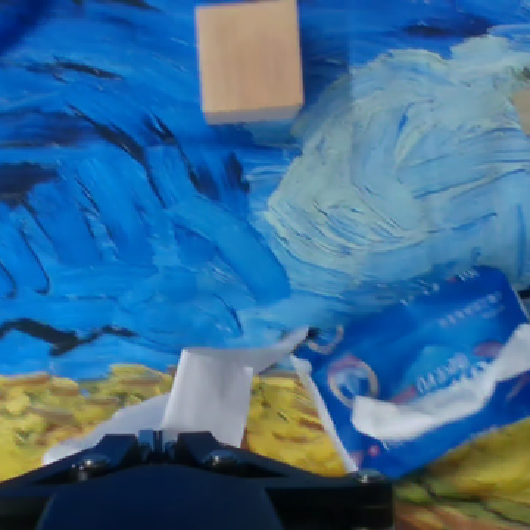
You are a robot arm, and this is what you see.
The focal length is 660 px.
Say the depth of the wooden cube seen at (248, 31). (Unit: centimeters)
38.9 cm

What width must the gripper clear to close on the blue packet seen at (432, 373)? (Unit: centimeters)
9.5 cm

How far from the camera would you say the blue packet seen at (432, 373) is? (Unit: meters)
0.402 m

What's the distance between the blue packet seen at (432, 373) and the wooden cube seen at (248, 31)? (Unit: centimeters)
23.1 cm

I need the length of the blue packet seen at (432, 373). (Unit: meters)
0.133 m

